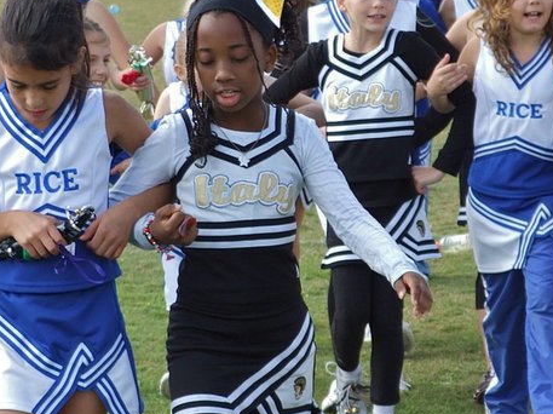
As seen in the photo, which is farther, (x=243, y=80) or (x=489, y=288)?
(x=489, y=288)

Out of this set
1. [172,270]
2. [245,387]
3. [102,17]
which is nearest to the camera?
[245,387]

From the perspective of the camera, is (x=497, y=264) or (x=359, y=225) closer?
(x=359, y=225)

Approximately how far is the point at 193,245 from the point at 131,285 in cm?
839

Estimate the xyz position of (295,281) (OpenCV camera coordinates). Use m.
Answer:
(0.05, 0.20, 7.73)

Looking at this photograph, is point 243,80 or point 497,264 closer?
point 243,80

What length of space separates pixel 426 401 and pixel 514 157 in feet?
5.40

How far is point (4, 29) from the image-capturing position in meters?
7.46

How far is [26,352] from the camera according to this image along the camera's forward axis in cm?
721

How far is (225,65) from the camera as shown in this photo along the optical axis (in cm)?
750

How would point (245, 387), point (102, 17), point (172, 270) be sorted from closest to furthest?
point (245, 387), point (172, 270), point (102, 17)

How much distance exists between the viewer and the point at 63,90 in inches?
295

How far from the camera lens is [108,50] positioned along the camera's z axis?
33.8 feet

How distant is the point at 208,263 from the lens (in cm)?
751

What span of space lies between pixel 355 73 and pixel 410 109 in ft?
0.82

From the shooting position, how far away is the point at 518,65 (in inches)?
414

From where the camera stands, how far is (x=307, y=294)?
15202 millimetres

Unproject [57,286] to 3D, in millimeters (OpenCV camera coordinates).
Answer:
(-556, 201, 7252)

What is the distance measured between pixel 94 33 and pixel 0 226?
2881mm

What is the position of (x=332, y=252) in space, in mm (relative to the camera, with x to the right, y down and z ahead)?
(210, 171, 10776)

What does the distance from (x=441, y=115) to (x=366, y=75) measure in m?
0.32

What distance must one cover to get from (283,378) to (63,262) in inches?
27.5

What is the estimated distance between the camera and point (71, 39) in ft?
24.5
